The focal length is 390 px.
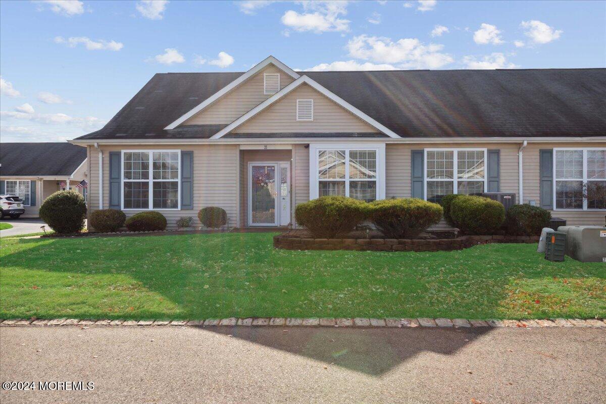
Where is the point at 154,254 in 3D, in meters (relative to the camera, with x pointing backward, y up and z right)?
(-8.73, -1.17, -3.29)

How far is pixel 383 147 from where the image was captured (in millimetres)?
12680

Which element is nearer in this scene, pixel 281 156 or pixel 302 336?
pixel 302 336

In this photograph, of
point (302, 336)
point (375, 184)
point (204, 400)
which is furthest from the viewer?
point (375, 184)

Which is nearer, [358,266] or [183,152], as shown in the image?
[358,266]

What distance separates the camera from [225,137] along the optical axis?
13078 mm

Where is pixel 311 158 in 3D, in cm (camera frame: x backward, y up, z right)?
(-1282, 140, 27)

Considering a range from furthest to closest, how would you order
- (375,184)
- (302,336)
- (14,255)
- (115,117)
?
(115,117) → (375,184) → (14,255) → (302,336)

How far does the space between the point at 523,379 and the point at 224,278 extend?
4719 mm

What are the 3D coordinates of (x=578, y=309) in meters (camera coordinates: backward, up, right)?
(-5.29, -1.44, 3.70)

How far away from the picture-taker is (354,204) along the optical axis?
9414mm

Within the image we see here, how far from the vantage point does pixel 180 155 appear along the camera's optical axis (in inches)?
535

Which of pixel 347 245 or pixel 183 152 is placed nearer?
pixel 347 245

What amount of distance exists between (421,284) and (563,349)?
243 cm

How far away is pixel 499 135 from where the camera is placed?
42.4 feet

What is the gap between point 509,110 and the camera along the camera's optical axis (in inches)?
566

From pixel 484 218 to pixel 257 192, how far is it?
761 cm

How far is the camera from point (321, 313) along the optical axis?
5.18 m

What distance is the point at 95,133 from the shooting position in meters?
13.9

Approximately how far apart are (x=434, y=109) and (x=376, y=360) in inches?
495

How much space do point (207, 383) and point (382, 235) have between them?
726 cm

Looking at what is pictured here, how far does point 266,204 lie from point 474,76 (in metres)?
10.7

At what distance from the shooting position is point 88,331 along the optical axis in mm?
4645
